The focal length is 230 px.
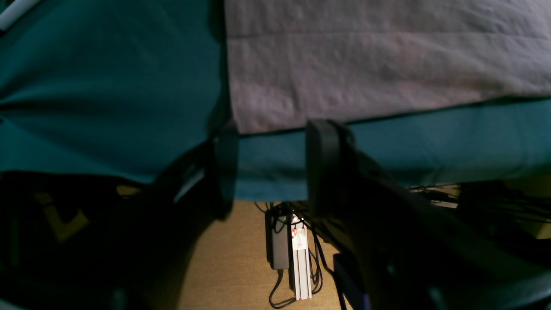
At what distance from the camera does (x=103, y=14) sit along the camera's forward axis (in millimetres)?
185

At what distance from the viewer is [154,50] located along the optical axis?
188 mm

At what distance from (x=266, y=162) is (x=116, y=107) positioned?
12.5cm

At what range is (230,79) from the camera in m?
0.190

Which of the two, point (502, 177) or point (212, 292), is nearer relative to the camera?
point (502, 177)

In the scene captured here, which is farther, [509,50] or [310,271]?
[310,271]

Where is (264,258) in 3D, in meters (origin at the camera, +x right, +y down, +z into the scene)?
(-0.058, 0.385, 0.888)

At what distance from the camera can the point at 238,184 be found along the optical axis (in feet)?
0.619

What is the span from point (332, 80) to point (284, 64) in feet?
0.141

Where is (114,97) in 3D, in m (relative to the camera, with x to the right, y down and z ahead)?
(-0.130, -0.047, 0.183)

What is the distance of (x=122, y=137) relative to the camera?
182mm

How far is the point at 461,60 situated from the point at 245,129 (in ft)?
0.663

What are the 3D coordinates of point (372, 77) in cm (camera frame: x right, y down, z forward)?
(7.9, -6.9, 20.1)

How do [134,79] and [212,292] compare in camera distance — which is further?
[212,292]

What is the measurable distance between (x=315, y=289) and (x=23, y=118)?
0.971 meters

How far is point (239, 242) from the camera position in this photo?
88.2 centimetres

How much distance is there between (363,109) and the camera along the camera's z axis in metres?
0.199

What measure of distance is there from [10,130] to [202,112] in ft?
0.474

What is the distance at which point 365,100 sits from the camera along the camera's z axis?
199mm

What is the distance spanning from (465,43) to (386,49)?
76 millimetres

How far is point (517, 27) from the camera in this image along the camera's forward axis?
0.215 meters
